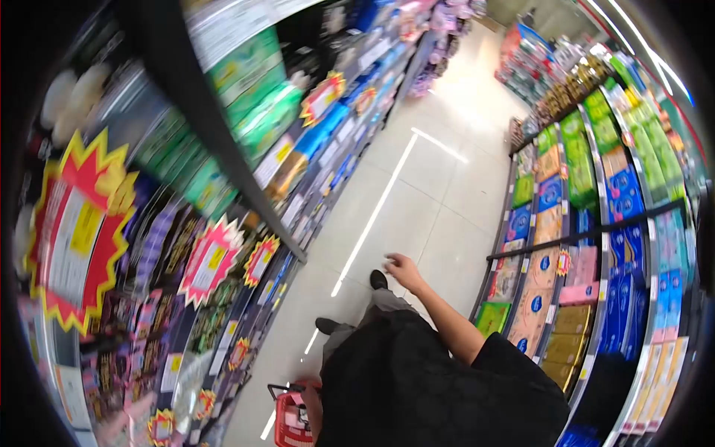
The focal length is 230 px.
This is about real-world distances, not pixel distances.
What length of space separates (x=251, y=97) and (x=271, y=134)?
0.065 meters

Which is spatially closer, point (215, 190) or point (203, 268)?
point (215, 190)

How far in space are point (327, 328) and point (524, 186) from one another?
1.777m

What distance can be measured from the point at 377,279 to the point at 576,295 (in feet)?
3.738

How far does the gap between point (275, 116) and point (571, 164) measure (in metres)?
1.663

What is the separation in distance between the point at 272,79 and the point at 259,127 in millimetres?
76

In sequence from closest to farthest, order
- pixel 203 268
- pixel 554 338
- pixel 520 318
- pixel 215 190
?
1. pixel 215 190
2. pixel 203 268
3. pixel 554 338
4. pixel 520 318

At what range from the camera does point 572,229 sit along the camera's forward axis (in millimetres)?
924

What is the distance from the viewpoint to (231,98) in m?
0.197

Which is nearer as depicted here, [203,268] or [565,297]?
[203,268]

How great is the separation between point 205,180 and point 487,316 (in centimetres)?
154.6

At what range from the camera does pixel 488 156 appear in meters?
1.748

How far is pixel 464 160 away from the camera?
5.688ft

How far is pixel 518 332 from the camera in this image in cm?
98.7

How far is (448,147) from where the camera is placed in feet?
5.731

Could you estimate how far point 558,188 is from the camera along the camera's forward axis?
1092 millimetres

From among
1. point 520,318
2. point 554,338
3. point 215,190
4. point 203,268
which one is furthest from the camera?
point 520,318

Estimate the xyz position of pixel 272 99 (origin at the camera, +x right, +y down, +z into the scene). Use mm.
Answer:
(-125, -189, 252)

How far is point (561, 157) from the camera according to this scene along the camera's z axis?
1087 millimetres

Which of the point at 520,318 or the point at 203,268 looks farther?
the point at 520,318

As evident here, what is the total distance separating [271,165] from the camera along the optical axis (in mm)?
345

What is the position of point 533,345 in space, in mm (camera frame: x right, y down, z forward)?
(851, 537, 827)

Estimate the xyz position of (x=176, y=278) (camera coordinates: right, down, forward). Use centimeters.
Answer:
(-25.5, 5.5, 23.0)
